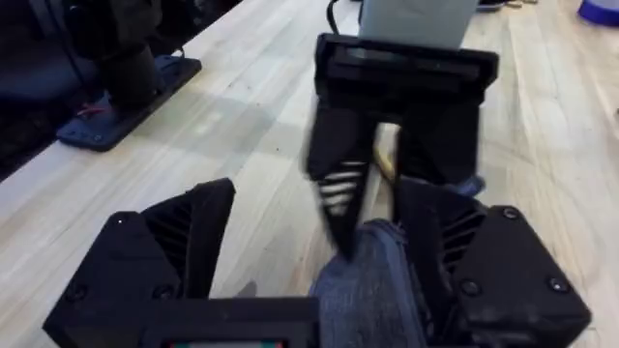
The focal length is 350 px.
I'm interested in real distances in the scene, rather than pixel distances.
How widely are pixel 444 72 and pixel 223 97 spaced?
342 millimetres

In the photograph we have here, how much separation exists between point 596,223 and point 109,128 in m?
0.49

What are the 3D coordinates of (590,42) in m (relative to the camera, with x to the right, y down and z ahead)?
(0.420, -0.193, 0.536)

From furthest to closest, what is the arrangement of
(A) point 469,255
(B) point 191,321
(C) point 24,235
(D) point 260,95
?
(D) point 260,95
(C) point 24,235
(A) point 469,255
(B) point 191,321

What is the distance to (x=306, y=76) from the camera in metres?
0.50

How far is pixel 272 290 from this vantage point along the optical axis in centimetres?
26.2

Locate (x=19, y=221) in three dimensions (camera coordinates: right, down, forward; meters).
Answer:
(-0.268, 0.048, 0.321)

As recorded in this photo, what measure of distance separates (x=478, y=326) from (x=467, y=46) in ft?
1.76

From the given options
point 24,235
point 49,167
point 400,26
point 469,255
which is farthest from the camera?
point 49,167

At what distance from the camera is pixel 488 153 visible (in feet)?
1.19

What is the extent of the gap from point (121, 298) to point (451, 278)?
0.340 feet

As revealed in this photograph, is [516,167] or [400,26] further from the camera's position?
[516,167]

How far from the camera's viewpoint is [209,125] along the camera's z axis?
0.42m

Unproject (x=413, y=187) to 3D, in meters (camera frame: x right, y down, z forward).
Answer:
(0.047, 0.009, 0.167)

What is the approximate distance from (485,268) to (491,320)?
2.0cm

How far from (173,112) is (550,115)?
0.45 metres

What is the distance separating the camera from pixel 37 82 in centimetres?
108.3

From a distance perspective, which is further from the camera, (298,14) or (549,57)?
(298,14)

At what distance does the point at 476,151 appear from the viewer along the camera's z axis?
18.9 centimetres

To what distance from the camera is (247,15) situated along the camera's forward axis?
67.9 cm

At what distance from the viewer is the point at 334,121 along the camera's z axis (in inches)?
7.95

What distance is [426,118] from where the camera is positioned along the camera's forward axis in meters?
0.20

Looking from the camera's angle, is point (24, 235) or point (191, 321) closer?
point (191, 321)
